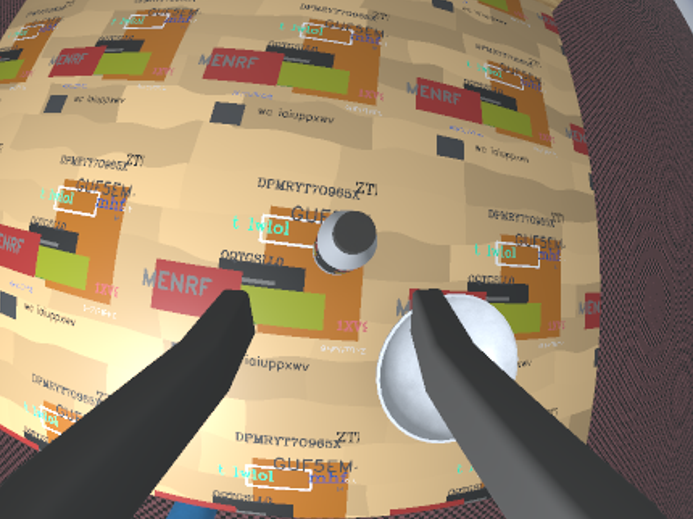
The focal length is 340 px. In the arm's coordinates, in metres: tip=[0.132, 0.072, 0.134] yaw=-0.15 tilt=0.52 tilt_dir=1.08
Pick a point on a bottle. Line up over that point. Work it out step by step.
Bottle: pixel (348, 239)
Going straight down, the gripper lands at: (306, 301)
Error right in the picture ~ 0.026 m
Error up in the picture ~ 0.045 m
Picture right, in the arm's axes = (cos(yaw), sin(yaw)) = (cos(-0.15), sin(-0.15)) = (0.989, -0.149)
Picture up, in the arm's axes = (-sin(yaw), cos(yaw)) = (0.149, 0.989)
Move = error right * picture right + error up * picture up = 0.026 * (0.989, -0.149) + 0.045 * (0.149, 0.989) = (0.032, 0.041) m
Goal = tip + move = (0.132, 0.072) + (0.032, 0.041) = (0.164, 0.113) m
Distance to move = sqrt(0.032**2 + 0.041**2) = 0.052 m
Lined up already (within 0.02 m)? 0.052 >= 0.02, so no
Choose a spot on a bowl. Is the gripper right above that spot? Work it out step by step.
Bowl: pixel (406, 373)
Going straight down, the gripper lands at: (306, 301)
Error right in the picture ~ 0.100 m
Error up in the picture ~ -0.079 m
Picture right, in the arm's axes = (cos(yaw), sin(yaw)) = (cos(-0.15), sin(-0.15)) = (0.989, -0.149)
Picture up, in the arm's axes = (-sin(yaw), cos(yaw)) = (0.149, 0.989)
Move = error right * picture right + error up * picture up = 0.100 * (0.989, -0.149) + (-0.079) * (0.149, 0.989) = (0.087, -0.093) m
Goal = tip + move = (0.132, 0.072) + (0.087, -0.093) = (0.219, -0.021) m
Distance to move = sqrt(0.087**2 + (-0.093)**2) = 0.127 m
Lined up (within 0.02 m)? 0.127 >= 0.02, so no
